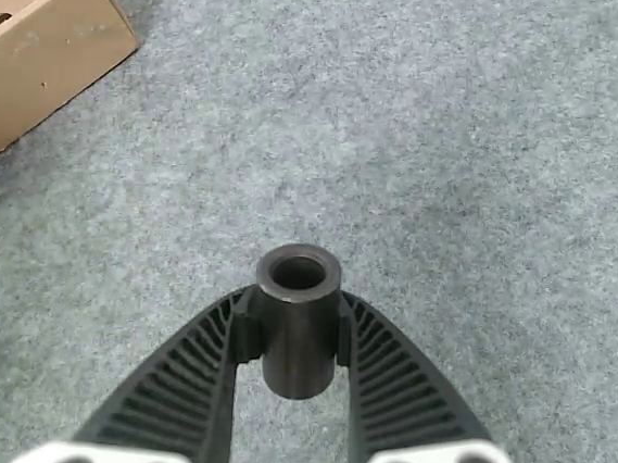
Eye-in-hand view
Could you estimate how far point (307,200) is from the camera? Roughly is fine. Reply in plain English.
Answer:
12 inches from the camera.
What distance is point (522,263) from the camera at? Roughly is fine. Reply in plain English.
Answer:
The depth is 10 inches.
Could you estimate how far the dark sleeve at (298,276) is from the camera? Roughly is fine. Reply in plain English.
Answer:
Looks like 5 inches.
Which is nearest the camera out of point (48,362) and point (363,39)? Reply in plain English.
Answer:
I'd say point (48,362).
